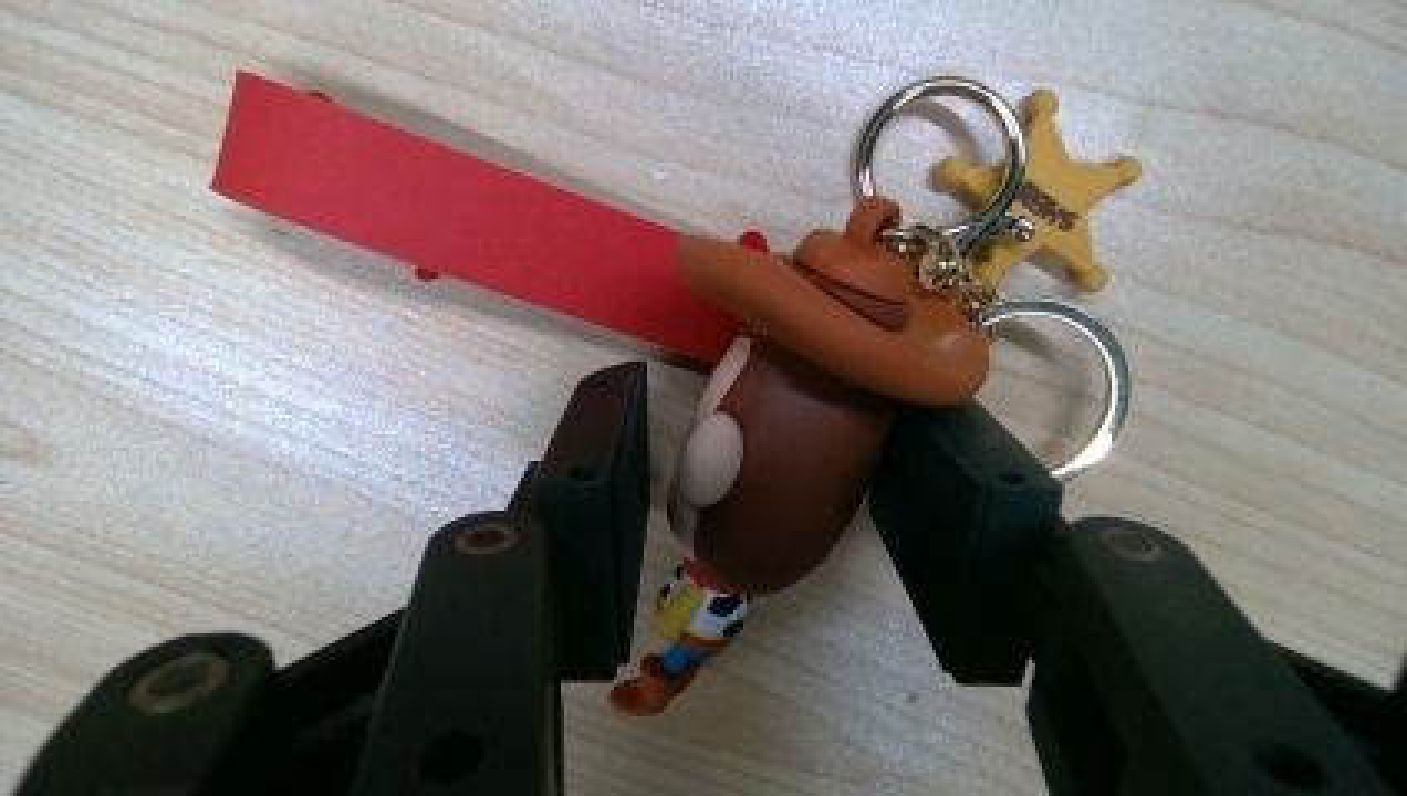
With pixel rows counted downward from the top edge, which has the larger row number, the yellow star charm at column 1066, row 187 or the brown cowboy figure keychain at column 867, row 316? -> The brown cowboy figure keychain.
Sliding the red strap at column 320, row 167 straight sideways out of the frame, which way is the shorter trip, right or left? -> Left.
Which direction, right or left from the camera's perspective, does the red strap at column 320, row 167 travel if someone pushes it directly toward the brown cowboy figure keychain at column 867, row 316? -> Right.
